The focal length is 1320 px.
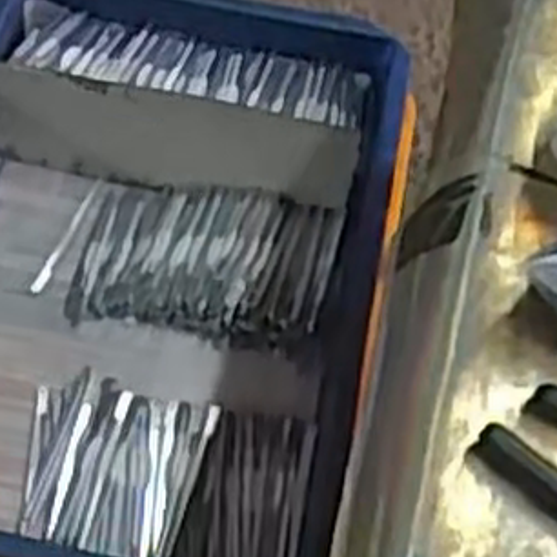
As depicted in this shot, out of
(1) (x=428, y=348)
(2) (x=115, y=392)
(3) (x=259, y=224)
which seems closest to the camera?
(1) (x=428, y=348)

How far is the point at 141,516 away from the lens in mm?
775

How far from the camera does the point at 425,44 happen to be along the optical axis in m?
1.368

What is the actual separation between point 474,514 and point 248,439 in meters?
0.288

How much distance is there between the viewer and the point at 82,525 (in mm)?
766

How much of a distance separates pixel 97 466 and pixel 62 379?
0.072m

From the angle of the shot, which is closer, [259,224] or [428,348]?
[428,348]

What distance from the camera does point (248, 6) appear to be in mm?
915

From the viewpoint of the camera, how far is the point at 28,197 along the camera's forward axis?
89.2 cm

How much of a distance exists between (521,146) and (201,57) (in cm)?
37.5

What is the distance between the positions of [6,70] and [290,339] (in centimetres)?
25.2

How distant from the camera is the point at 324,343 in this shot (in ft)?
2.691

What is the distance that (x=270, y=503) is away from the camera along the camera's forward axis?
0.748m

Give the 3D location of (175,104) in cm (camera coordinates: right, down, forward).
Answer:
(-6.6, -11.1, 83.8)

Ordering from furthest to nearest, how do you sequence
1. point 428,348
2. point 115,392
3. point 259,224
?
1. point 259,224
2. point 115,392
3. point 428,348

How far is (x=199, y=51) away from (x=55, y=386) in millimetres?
259

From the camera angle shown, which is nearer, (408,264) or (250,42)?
(408,264)

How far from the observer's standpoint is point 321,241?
0.864 m

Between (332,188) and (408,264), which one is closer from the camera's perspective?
(408,264)

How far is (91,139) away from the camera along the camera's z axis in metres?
0.872

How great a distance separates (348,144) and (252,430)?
0.202 metres

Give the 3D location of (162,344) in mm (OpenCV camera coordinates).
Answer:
(-73, 42, 830)

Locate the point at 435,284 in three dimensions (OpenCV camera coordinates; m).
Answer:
(0.066, 0.002, 0.558)
